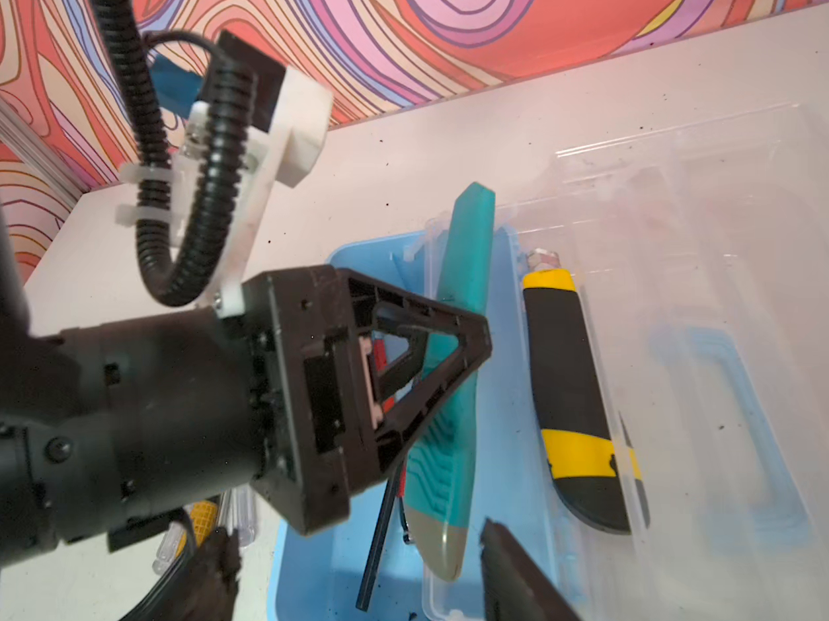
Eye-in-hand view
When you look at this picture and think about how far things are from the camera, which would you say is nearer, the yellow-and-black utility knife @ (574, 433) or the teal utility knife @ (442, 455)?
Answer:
teal utility knife
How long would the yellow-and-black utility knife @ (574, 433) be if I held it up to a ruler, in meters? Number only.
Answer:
0.159
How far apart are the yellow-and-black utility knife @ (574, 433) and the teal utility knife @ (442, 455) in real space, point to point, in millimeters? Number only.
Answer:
89
